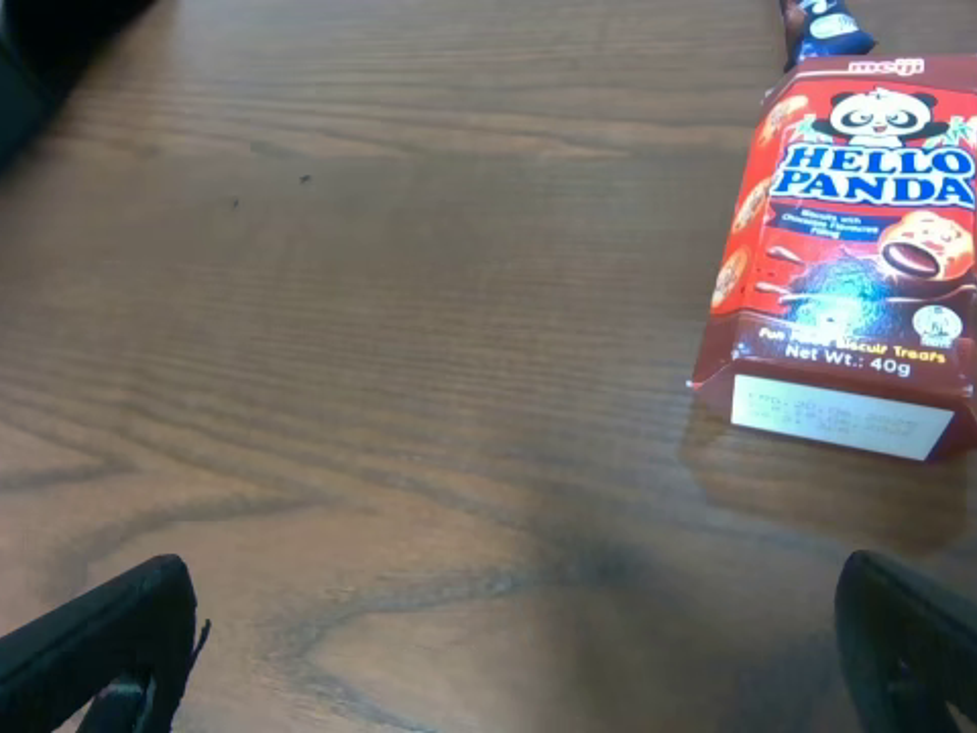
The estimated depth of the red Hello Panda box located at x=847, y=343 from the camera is 17.4 cm.
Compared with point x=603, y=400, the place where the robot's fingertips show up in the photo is lower.
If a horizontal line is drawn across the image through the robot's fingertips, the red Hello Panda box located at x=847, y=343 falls above it.
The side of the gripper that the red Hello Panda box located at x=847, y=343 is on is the right.
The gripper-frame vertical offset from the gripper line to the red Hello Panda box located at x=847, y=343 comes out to 0.4 cm up.
